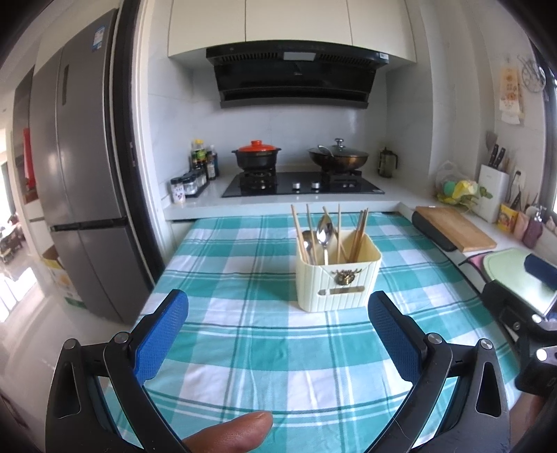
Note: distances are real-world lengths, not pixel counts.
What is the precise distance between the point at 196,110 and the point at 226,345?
4.273 feet

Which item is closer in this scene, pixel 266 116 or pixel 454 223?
pixel 454 223

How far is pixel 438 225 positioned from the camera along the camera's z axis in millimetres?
575

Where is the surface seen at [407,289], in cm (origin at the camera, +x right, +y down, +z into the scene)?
(32.4, 14.5, 44.6)

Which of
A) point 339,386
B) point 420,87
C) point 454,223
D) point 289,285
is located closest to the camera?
point 339,386

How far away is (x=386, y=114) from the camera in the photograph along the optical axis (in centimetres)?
114.4

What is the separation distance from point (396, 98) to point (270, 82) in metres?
0.767

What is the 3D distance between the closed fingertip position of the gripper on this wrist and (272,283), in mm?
387

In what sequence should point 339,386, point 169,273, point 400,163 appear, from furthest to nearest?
1. point 400,163
2. point 169,273
3. point 339,386

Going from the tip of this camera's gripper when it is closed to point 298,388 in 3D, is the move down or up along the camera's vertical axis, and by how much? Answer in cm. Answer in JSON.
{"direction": "down", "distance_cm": 21.3}

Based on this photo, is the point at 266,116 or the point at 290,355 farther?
the point at 266,116

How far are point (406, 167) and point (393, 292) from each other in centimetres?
91.3

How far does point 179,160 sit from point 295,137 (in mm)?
702

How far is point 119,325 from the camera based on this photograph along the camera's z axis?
1132mm

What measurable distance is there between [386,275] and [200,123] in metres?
1.287

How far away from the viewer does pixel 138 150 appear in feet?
2.074

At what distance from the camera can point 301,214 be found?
831mm

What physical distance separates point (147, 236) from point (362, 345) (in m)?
0.865

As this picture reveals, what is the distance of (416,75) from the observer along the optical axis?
727 mm

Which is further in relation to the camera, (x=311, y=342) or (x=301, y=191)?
(x=301, y=191)

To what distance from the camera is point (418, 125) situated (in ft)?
2.781

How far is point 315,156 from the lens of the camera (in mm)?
1005

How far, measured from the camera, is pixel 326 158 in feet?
3.075

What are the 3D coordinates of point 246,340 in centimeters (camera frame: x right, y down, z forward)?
(-5.5, 20.4, 36.1)

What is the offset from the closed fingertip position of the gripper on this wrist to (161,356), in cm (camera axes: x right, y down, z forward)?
(-5.2, 2.2, -5.6)

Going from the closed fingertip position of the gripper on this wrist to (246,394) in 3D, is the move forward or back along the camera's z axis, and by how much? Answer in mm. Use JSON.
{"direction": "forward", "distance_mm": 131}

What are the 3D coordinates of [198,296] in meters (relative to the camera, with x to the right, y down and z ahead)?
(-0.182, 0.153, 0.464)
